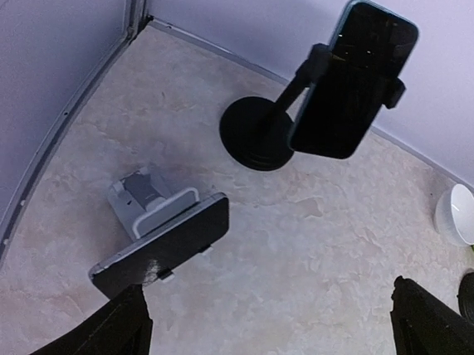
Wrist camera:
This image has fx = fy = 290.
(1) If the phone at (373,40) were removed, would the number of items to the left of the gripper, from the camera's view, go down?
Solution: No.
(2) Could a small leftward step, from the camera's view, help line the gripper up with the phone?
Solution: No.
